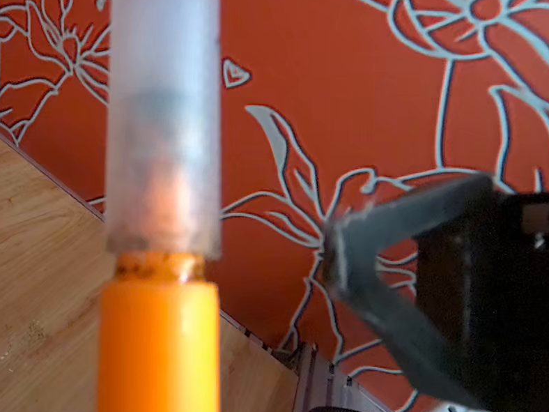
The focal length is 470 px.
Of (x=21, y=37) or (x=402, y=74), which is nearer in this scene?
(x=402, y=74)

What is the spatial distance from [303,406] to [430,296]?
49.4 centimetres

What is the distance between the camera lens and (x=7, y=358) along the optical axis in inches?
14.79

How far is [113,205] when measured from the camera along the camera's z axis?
0.05 m

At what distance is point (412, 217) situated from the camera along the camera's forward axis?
13.6 centimetres

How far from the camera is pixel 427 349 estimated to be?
5.43 inches

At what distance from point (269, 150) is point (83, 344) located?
35.5 centimetres

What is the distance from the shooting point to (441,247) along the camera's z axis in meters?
0.16

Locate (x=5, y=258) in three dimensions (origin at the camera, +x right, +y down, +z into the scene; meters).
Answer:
(-0.296, 0.055, 0.464)

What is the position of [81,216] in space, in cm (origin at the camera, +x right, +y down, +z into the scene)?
(-27.2, 1.4, 62.0)

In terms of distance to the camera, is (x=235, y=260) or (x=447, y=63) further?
(x=235, y=260)

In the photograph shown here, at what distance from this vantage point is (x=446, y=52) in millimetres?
620

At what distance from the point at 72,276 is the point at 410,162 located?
437 mm

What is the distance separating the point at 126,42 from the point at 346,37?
0.61 meters

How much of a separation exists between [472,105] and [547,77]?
7.1cm

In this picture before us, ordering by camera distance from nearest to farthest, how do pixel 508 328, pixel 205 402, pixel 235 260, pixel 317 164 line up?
pixel 205 402
pixel 508 328
pixel 317 164
pixel 235 260

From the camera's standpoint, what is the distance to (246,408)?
537 millimetres

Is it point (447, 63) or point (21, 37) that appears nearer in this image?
point (447, 63)

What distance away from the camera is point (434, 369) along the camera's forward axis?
0.461 feet

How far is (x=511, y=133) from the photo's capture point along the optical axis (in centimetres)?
63.5

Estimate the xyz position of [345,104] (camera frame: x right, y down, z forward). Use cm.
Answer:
(8.1, -12.1, 64.7)

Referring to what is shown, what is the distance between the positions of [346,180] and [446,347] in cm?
53.4

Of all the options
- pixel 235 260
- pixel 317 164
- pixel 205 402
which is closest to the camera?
pixel 205 402
